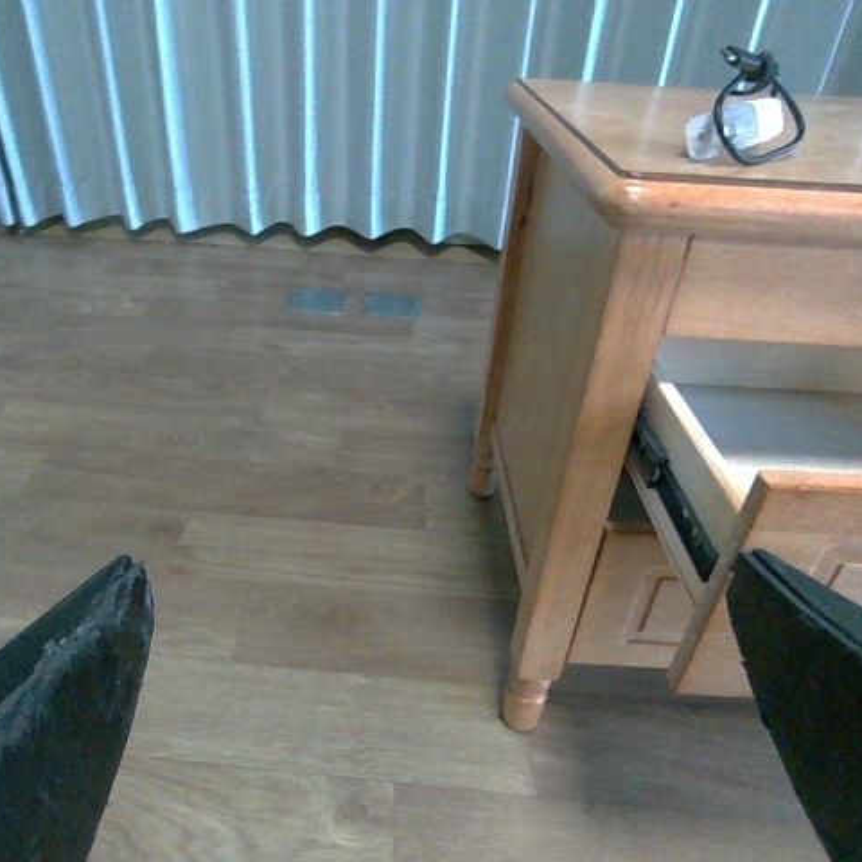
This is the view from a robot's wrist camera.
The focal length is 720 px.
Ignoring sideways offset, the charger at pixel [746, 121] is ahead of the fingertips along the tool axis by 34.3 cm.
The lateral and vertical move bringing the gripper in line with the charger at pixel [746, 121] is 19.9 cm right and 2.5 cm up.
